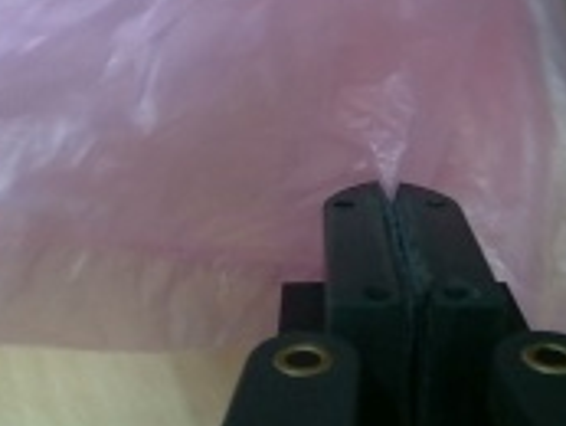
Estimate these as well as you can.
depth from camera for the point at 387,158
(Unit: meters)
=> approx. 0.105 meters
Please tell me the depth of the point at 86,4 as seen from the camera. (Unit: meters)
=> approx. 0.126 meters
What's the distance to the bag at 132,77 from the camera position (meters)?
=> approx. 0.114 meters
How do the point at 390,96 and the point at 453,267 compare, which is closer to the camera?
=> the point at 453,267
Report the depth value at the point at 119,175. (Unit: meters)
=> approx. 0.101 meters
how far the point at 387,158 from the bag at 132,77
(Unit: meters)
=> approx. 0.043 meters
